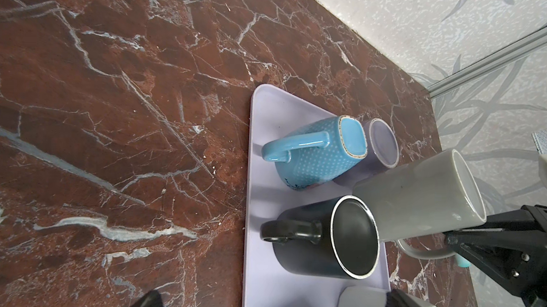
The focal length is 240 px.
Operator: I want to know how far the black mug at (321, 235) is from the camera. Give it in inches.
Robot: Around 9.2 inches.
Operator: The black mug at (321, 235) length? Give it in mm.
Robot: I'd guess 120 millimeters.
